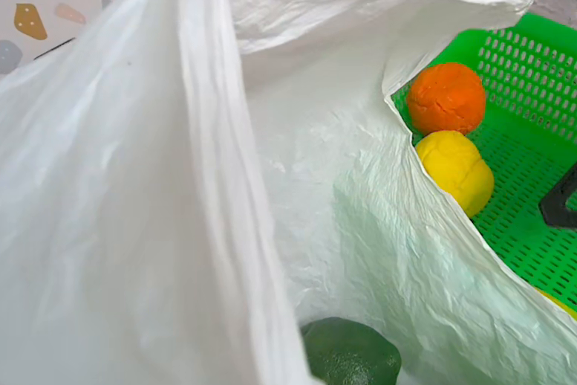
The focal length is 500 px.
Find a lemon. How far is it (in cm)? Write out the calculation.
Pixel: (454, 166)
Edge pixels: (428, 136), (489, 198)
Apparent size = sqrt((489 - 428)^2 + (198 - 136)^2) = 87 px
Physical size: about 6.4 cm
Distance from the camera = focal length * physical size / apparent size = 500 * 6.4 / 87 = 36.8 cm
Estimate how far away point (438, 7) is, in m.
0.186
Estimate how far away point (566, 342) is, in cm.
21.3
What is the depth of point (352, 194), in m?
0.271
